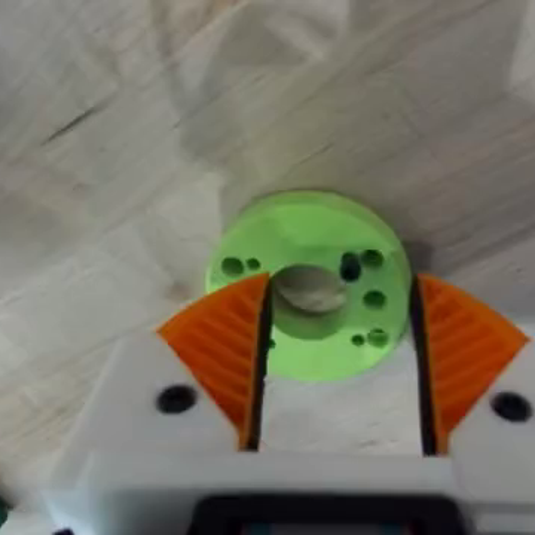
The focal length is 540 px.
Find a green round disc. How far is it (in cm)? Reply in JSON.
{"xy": [311, 232], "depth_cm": 21.0}
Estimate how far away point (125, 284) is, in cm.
25.6
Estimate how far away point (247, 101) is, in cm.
20.8
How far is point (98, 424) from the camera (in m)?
0.11
